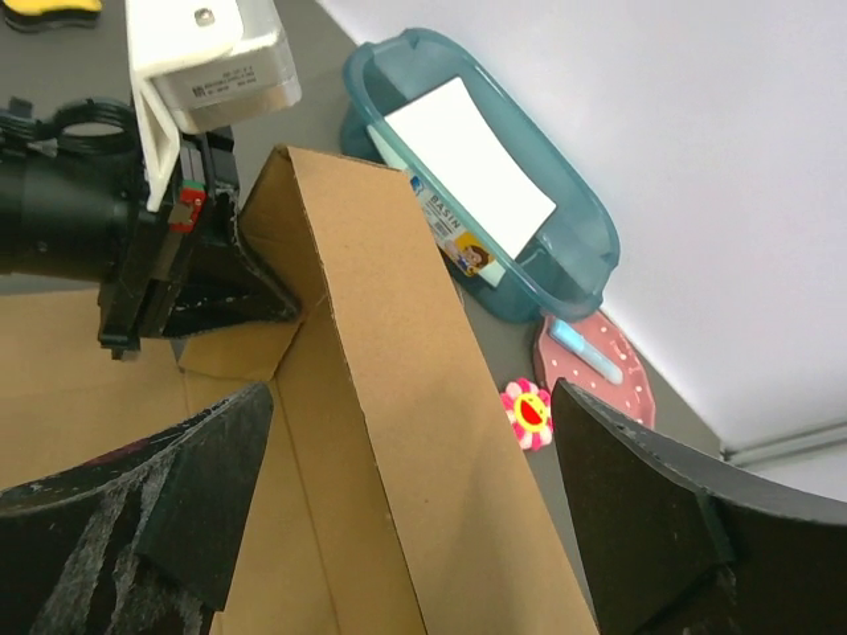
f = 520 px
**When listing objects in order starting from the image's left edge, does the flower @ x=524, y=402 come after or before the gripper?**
After

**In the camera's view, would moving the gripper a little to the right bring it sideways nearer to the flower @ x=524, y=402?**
Yes

